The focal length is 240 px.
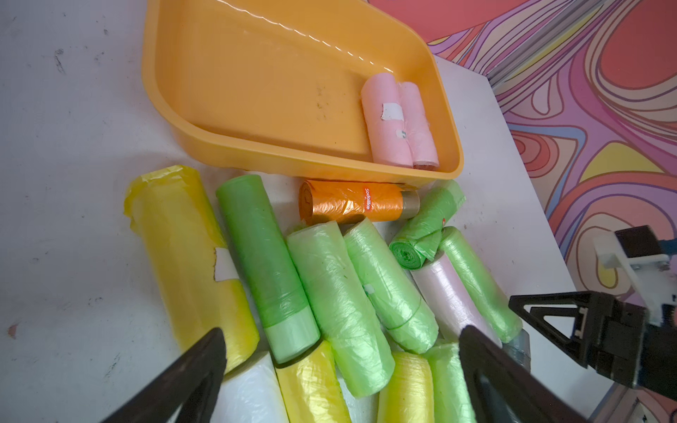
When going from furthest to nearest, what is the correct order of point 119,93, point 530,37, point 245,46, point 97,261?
point 530,37
point 245,46
point 119,93
point 97,261

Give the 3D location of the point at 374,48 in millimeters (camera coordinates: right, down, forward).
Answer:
(57, -243, 385)

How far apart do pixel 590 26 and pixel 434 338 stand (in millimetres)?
734

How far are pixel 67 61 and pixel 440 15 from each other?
60.1cm

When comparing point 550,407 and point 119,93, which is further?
point 119,93

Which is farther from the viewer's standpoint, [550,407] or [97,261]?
[97,261]

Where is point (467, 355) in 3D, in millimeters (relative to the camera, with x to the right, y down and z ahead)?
(48, 52, 89)

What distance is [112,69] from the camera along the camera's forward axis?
21.8 centimetres

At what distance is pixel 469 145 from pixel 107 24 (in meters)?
0.555

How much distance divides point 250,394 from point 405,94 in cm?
37.1

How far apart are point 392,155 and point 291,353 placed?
9.03 inches

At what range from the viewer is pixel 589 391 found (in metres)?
0.414

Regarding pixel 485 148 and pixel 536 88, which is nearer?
pixel 485 148

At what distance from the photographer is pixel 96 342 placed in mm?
160

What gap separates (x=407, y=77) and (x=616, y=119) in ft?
1.534

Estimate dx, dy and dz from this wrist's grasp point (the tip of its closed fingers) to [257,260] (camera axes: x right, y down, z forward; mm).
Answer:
(-67, -10, 98)

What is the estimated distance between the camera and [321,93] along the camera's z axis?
0.329 m

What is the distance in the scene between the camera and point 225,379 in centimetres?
16.3

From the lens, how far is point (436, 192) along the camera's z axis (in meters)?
0.332

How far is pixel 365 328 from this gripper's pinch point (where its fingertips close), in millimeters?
119

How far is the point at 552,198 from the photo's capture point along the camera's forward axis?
58.9cm

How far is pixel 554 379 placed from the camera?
1.246 ft

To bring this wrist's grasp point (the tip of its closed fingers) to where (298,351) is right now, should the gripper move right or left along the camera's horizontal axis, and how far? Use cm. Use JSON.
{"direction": "left", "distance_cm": 3.3}

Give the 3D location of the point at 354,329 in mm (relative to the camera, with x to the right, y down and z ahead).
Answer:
(13, 97, 200)

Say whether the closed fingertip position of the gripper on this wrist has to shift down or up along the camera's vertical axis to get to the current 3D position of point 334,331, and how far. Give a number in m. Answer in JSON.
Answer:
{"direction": "down", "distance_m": 0.047}

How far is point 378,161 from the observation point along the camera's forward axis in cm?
30.7

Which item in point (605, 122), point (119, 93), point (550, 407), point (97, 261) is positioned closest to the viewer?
point (550, 407)
